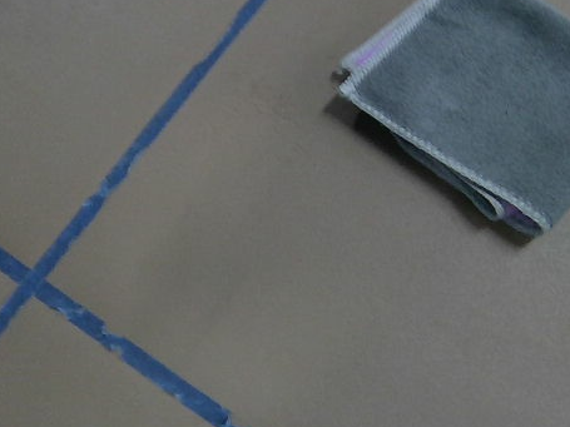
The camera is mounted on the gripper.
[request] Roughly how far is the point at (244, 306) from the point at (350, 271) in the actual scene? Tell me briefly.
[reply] Close to 58mm.
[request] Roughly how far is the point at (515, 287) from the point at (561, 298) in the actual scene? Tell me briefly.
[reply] Close to 23mm.
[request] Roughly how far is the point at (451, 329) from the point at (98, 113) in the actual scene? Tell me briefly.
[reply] Close to 229mm.
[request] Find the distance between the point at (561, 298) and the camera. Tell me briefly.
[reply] About 297mm from the camera.
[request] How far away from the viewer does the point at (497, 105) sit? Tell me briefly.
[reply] The point at (497, 105) sits about 323mm away.
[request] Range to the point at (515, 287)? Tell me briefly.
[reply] Close to 299mm.
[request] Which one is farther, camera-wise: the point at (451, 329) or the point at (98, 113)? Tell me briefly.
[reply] It's the point at (98, 113).
